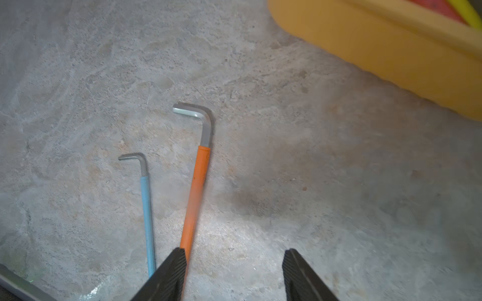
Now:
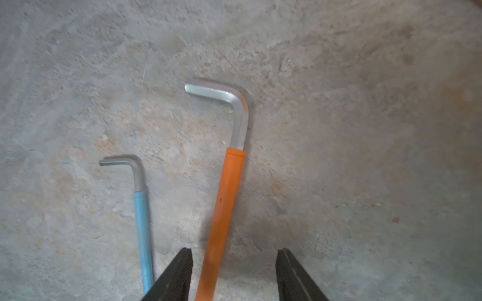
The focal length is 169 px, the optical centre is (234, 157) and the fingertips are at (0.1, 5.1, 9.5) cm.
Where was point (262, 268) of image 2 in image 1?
[224, 225]
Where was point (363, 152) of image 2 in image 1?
[282, 146]
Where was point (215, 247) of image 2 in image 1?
[192, 210]
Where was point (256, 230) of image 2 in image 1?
[219, 199]
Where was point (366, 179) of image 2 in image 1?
[285, 163]
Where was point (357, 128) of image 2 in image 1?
[278, 132]
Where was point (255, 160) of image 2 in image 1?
[217, 153]
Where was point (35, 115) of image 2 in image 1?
[76, 128]
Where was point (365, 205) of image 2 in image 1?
[285, 180]
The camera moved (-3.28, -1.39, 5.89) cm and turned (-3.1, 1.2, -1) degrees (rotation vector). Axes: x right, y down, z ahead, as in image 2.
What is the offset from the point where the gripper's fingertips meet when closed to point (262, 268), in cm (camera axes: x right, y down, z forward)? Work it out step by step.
Match in image 1: (224, 225)
Lens distortion: small
Without the rotation = (224, 225) rotated by (3.1, -1.2, 1) degrees = (220, 214)
Parallax in y = 214 − 268 = -54 px
Pixels from centre = 214 − 157 = 57 px
Depth = (focal length × move down − pixels from centre × move ahead) ÷ parallax = (169 × (-1.39) − 57 × 5.89) ÷ (-54) = (-234.91 − 335.73) ÷ (-54) = -570.64 ÷ (-54) = 10.6 cm
Right of the camera ≈ 1.8 cm
Down from the camera ≈ 6.5 cm
From the fingertips = (right, down, depth) − fingertips = (1.8, 6.5, 10.6) − (0.1, 5.1, 9.5) = (1.7, 1.4, 1.1) cm
Between the fingers? maybe
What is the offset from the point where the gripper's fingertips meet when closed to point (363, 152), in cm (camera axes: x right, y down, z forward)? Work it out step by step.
Match in image 1: (282, 146)
Lens distortion: small
Without the rotation = (282, 146) rotated by (3.1, -1.2, 1) degrees = (279, 138)
Parallax in x = 279 − 363 = -84 px
Pixels from centre = 279 − 234 = 45 px
Depth = (focal length × move right − pixels from centre × move ahead) ÷ parallax = (169 × (-3.28) − 45 × 5.89) ÷ (-84) = (-554.32 − 265.05) ÷ (-84) = -819.37 ÷ (-84) = 9.8 cm
Right of the camera = (x − centre x) × depth ÷ focal length = (363 − 234) × 9.8 ÷ 169 = 7.5 cm
Down from the camera = (y − centre y) × depth ÷ focal length = (152 − 157) × 9.8 ÷ 169 = -0.3 cm
From the fingertips = (right, down, depth) − fingertips = (7.5, -0.3, 9.8) − (0.1, 5.1, 9.5) = (7.4, -5.4, 0.3) cm
Between the fingers? no
